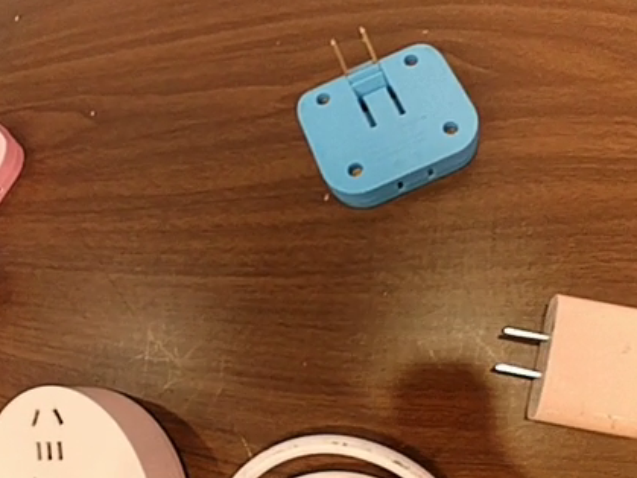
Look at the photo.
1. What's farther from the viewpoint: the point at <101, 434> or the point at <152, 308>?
the point at <152, 308>
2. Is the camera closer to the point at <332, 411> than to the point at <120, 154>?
yes
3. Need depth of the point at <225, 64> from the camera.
about 247 mm
